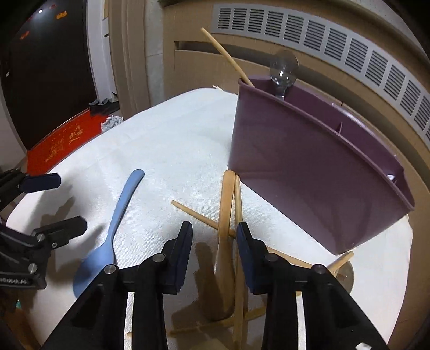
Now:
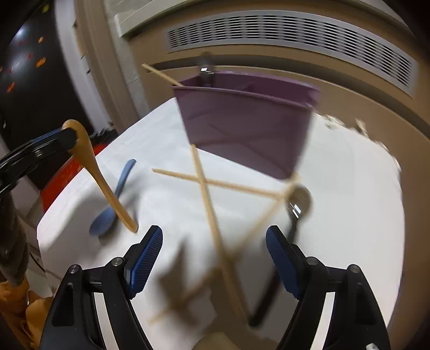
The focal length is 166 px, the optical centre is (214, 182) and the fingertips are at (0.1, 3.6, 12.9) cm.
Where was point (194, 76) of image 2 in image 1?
[267, 79]
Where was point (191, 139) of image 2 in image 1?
[233, 164]
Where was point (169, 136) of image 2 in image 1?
[195, 145]
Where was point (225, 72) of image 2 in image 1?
[305, 90]
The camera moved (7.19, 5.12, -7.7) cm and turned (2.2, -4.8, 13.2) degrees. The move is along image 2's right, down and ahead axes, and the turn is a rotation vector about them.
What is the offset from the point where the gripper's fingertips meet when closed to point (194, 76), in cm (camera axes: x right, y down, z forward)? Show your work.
Match in image 1: (267, 79)
Lens distortion: too large to triangulate
Estimated depth ≈ 21.9 cm
Right of the camera ≈ -3.0 cm
Down from the camera ≈ -16.3 cm
From the fingertips = (right, down, depth) - fingertips = (-3.0, -16.3, 21.9) - (0.1, 3.6, 12.9) = (-3.1, -19.9, 9.0) cm
Between the fingers? no
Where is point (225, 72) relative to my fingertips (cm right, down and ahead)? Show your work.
Match in image 1: (305, 90)
Lens distortion: too large to triangulate
Estimated depth ≈ 21.1 cm
Right of the camera ≈ 1.7 cm
Down from the camera ≈ -16.5 cm
From the fingertips = (right, down, depth) - fingertips = (1.7, -16.5, 21.1) - (0.1, 3.6, 12.9) = (1.6, -20.1, 8.2) cm
Between the fingers? no
